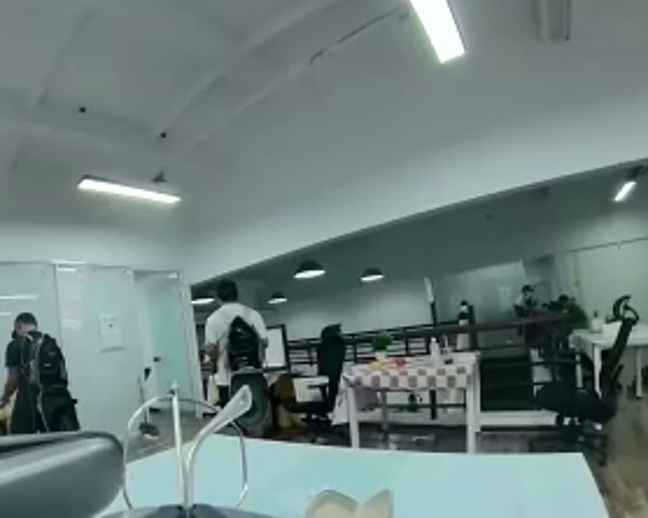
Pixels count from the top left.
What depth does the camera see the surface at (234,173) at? The surface at (234,173) sits about 4738 mm away.
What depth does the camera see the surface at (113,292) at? The surface at (113,292) sits about 3880 mm away.
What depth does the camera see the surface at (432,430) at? The surface at (432,430) sits about 3225 mm away.
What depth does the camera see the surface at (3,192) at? The surface at (3,192) sits about 2945 mm away.
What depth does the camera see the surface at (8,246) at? The surface at (8,246) sits about 2849 mm away.
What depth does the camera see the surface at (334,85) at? The surface at (334,85) sits about 3835 mm away.
